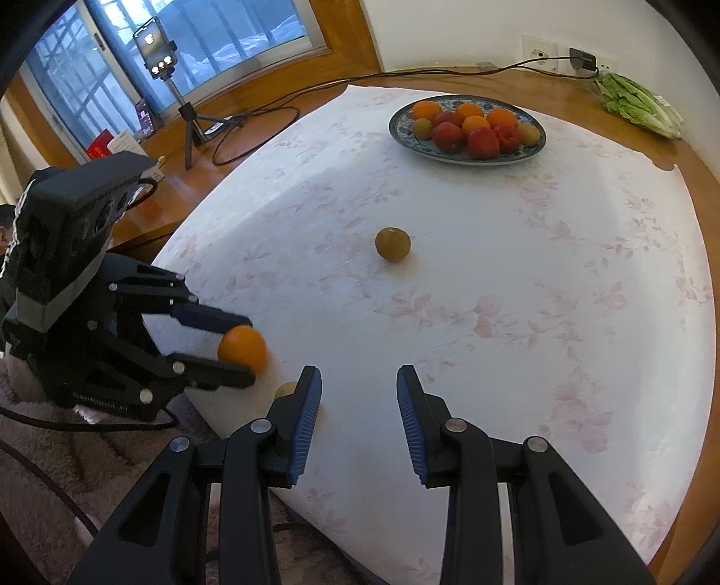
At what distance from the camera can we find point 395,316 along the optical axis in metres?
0.175

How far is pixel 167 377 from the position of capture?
0.377ft

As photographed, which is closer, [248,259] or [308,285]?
[308,285]

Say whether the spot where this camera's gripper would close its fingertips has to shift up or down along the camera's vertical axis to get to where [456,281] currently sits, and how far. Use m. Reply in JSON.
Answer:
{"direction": "up", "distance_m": 0.051}

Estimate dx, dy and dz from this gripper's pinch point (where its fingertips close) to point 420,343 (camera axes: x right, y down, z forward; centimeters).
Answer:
(3.4, -1.2, 3.4)

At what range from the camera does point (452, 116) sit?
228mm

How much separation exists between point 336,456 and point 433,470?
0.093 meters

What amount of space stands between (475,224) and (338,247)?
110 mm

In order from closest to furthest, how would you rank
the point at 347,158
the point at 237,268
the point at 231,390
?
the point at 231,390
the point at 237,268
the point at 347,158

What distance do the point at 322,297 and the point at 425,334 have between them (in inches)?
3.03

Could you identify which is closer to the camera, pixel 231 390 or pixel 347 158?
pixel 231 390

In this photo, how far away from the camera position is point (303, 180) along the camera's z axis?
27.8 cm

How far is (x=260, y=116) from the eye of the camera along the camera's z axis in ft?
1.621

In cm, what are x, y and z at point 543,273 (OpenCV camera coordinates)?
(12.6, -2.0, 16.1)

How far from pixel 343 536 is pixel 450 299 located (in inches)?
6.32

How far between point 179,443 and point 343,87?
0.626 metres

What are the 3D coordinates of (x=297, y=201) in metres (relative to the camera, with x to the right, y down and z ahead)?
(-0.064, -0.102, 0.261)

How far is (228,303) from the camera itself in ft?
0.714

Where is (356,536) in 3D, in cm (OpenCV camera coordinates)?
(-0.3, 13.0, 11.4)

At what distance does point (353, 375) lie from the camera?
0.164 m

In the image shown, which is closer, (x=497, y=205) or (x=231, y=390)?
(x=231, y=390)

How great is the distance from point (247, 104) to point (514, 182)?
26.59 inches

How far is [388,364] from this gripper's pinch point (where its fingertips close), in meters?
0.036

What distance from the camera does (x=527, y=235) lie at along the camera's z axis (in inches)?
7.04

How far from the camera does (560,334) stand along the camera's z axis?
139 mm

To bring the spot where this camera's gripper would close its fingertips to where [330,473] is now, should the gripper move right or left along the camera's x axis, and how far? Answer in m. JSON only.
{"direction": "left", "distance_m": 0.019}

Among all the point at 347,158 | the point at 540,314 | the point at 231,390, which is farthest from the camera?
the point at 347,158
